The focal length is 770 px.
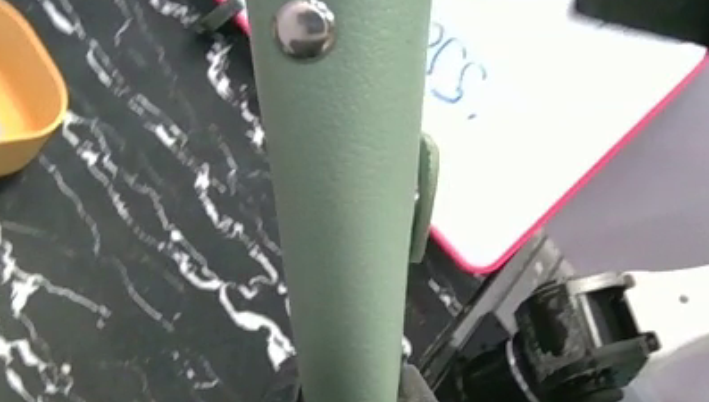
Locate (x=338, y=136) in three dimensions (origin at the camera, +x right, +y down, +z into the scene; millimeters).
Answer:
(-2, -7, 86)

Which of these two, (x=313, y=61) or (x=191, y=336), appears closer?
(x=313, y=61)

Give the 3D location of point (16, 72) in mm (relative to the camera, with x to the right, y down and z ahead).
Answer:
(-188, -71, 441)

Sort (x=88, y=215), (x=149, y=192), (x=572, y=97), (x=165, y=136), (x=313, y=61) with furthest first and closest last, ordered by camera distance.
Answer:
(x=572, y=97) > (x=165, y=136) > (x=149, y=192) > (x=88, y=215) > (x=313, y=61)

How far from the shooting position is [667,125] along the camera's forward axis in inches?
29.22

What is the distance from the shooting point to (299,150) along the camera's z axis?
3.47 inches

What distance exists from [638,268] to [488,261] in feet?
0.812

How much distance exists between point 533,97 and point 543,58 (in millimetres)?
34

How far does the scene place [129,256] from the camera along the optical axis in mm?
450

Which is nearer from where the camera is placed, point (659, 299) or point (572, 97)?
point (659, 299)

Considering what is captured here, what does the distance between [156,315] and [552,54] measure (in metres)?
0.400

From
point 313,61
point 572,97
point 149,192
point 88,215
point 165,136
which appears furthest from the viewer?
point 572,97

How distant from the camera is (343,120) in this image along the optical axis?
0.280 feet

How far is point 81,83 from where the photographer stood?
1.649ft

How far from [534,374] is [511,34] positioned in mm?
286

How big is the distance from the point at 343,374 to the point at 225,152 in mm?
470

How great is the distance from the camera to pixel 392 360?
10.5cm

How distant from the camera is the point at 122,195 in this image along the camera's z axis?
0.473 metres

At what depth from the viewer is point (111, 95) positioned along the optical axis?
514mm

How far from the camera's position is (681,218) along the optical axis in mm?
766

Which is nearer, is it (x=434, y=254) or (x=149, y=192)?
(x=149, y=192)

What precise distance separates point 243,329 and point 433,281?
220mm

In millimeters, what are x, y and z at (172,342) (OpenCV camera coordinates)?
(-104, 81, 438)
